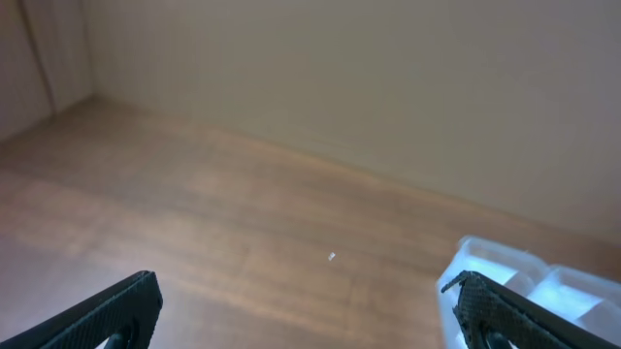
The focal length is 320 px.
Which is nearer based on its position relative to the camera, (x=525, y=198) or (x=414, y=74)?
(x=414, y=74)

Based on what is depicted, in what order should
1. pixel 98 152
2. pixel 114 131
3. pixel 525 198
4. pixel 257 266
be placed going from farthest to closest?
pixel 525 198, pixel 114 131, pixel 98 152, pixel 257 266

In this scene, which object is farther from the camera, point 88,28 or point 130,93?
point 130,93

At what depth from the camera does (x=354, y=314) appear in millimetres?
440

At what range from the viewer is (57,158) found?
0.539 metres

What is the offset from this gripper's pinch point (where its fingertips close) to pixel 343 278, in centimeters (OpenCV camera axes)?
(5.1, 12.5, 38.7)

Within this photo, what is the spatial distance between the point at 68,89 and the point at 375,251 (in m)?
0.692

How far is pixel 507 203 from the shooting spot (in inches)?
27.69

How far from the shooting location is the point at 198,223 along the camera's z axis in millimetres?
501

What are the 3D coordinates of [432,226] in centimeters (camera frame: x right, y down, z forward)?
(24.1, 10.1, 62.3)

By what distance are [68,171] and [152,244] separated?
21.9 centimetres

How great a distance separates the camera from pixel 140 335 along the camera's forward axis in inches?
3.36

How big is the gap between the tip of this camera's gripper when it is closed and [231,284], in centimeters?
37.4

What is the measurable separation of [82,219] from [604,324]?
2.612ft

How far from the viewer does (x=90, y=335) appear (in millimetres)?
67

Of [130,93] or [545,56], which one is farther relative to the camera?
[130,93]

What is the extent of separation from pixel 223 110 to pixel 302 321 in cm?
47.0

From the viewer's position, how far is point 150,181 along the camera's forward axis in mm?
546

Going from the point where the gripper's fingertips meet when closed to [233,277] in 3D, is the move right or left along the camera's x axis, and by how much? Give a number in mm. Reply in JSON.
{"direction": "left", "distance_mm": 108}

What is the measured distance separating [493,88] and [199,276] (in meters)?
0.585

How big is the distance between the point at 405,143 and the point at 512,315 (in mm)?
620

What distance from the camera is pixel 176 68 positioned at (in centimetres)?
65.3

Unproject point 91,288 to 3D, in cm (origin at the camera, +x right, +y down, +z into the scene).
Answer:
(-27.2, 14.0, 38.7)

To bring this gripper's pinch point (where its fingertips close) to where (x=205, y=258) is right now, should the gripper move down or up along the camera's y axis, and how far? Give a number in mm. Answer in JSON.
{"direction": "down", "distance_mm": 86}

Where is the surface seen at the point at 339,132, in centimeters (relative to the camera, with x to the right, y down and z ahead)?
(6.0, -9.2, 67.4)

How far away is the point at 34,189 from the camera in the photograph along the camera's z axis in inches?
18.87

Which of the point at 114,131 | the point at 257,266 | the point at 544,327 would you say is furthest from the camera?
the point at 114,131
